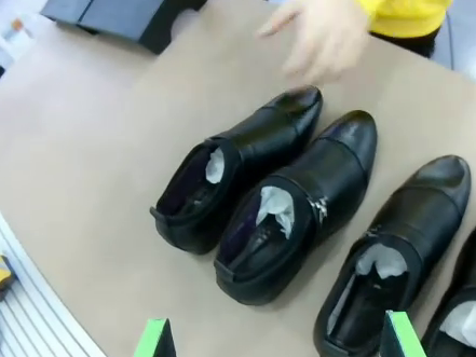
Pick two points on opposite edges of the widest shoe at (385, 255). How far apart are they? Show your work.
Actual size ≈ 7.2 cm
Edges: (360, 239), (425, 280)
Size in pixels = √((425 - 360)² + (280 - 239)²) = 77 px
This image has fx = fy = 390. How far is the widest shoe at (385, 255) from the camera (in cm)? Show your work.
Depth = focal length × actual size / size in pixels = 390 × 7.2 / 77 = 36.5 cm
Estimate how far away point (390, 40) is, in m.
0.769
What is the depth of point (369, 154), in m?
0.450
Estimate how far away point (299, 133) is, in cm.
48.7
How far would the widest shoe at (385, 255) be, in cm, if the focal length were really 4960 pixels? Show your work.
Depth = focal length × actual size / size in pixels = 4960 × 7.2 / 77 = 463.8 cm
